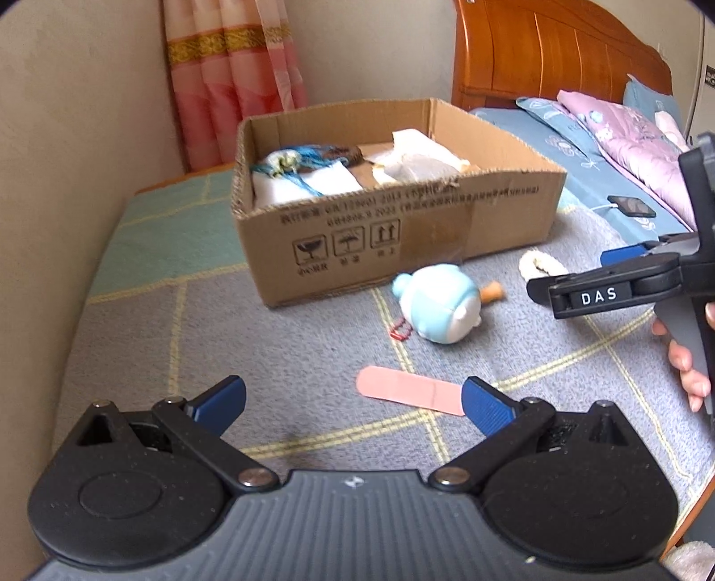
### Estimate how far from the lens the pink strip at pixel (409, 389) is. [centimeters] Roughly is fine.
Approximately 18 centimetres.

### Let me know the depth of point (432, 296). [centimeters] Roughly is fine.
Its depth is about 18 centimetres.

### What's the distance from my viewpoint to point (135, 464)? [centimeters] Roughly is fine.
Around 6 centimetres.

